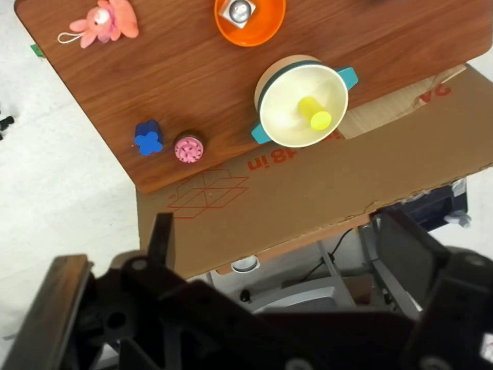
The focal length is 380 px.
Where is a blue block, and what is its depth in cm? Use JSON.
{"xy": [147, 130], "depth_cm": 55.5}
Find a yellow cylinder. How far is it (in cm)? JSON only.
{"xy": [319, 117], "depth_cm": 52.7}
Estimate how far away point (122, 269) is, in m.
0.11
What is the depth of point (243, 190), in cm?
61.3
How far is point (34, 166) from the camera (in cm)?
142.6
